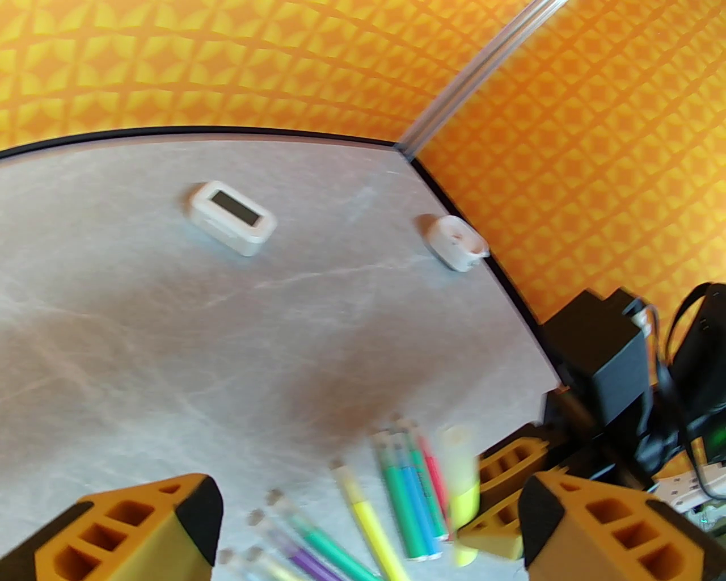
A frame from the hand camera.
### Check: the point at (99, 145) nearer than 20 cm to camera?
no

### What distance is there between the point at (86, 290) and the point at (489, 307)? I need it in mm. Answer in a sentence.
The distance of the point at (86, 290) from the point at (489, 307) is about 560 mm.

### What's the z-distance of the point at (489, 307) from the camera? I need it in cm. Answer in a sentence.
The estimated depth of the point at (489, 307) from the camera is 60.1 cm.

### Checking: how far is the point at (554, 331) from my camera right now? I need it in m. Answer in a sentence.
From the lens, the point at (554, 331) is about 0.150 m away.

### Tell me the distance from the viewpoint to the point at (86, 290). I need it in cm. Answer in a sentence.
Relative to the camera, the point at (86, 290) sits at a depth of 25.3 cm.

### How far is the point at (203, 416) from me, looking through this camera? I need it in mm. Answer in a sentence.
The point at (203, 416) has a depth from the camera of 266 mm.

